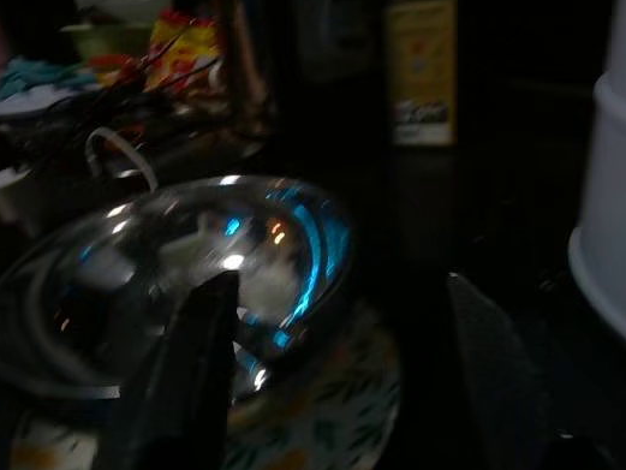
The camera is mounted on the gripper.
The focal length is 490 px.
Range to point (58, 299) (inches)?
around 9.0in

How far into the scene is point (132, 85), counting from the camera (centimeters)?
around 77.6cm

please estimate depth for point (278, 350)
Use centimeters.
around 16.5cm

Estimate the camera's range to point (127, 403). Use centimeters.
around 7.2cm

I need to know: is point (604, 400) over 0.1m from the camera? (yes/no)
yes

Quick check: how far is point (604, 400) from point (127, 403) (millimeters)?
around 222mm

